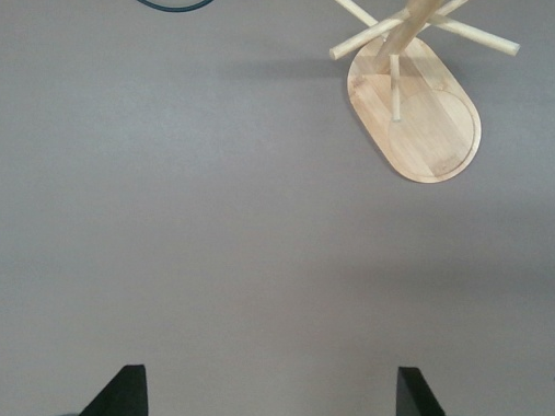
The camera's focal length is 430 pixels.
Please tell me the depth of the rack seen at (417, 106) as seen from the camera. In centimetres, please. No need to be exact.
Approximately 59 centimetres.
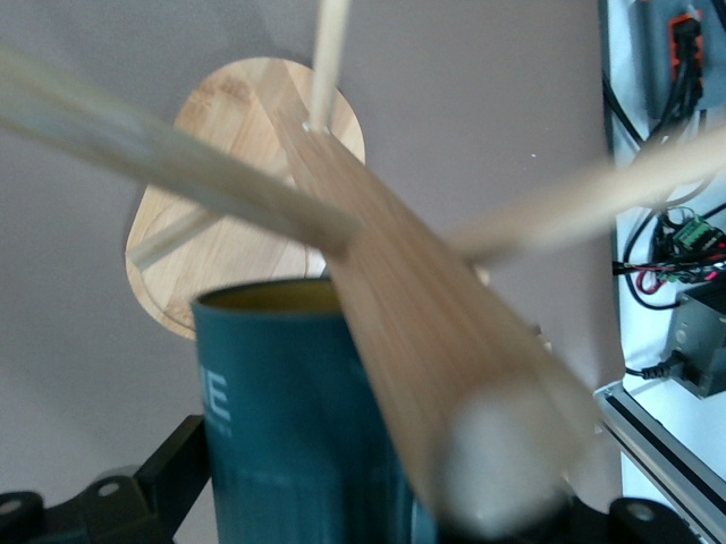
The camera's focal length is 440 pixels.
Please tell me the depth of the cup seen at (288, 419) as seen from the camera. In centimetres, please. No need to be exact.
Approximately 10 centimetres.
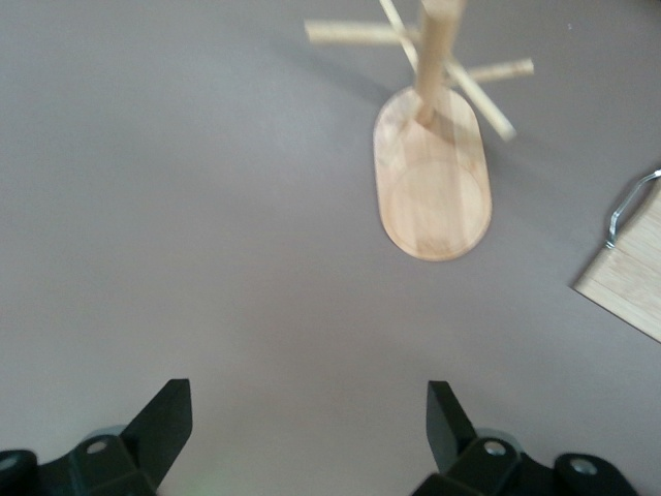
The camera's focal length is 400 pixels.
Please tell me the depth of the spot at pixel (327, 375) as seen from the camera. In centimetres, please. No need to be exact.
Approximately 57 centimetres.
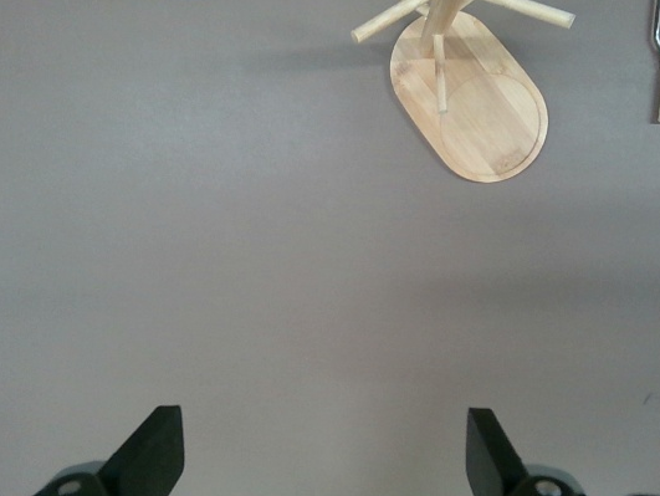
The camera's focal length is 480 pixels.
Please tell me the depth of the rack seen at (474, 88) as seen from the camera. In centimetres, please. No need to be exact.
Approximately 57 centimetres.
